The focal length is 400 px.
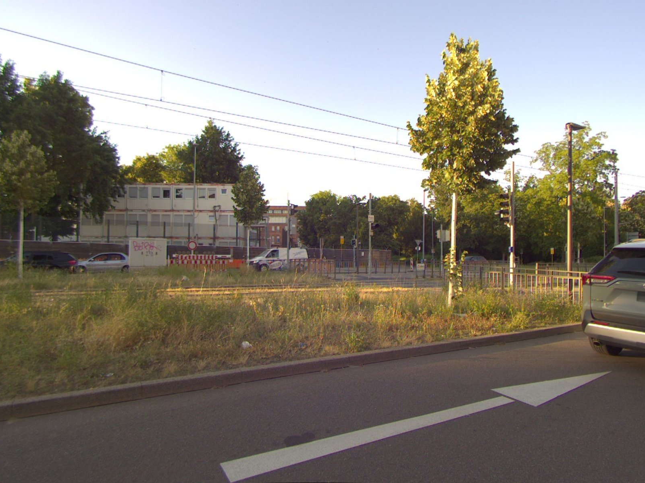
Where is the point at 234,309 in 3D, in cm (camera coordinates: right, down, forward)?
(-168, 124, 748)

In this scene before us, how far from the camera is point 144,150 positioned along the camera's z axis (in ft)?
210

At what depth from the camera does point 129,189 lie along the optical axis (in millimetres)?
42458

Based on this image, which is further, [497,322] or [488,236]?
[488,236]

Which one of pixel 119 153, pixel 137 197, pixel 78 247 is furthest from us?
pixel 137 197

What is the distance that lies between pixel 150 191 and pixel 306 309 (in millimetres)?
39884

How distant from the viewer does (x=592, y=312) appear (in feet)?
17.2

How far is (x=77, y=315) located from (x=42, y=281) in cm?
905

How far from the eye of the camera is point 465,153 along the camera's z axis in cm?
878

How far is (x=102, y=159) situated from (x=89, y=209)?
4.67m

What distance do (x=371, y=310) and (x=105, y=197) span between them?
120ft

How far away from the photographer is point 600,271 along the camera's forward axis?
534 centimetres

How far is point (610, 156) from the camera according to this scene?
61226mm

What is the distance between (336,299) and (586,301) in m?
5.36

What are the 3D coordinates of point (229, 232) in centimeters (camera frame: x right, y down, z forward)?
(-1005, -89, 4280)

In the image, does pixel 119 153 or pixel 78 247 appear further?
pixel 119 153

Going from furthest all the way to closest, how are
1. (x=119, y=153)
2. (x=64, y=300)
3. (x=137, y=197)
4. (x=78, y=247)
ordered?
(x=137, y=197), (x=119, y=153), (x=78, y=247), (x=64, y=300)

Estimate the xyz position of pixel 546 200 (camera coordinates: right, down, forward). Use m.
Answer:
(35.83, -6.26, 64.24)

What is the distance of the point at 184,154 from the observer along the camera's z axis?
51.6 meters

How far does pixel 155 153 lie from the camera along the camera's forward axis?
6797 cm

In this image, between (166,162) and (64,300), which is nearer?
(64,300)

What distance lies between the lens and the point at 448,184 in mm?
9085

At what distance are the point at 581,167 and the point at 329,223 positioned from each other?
40933mm
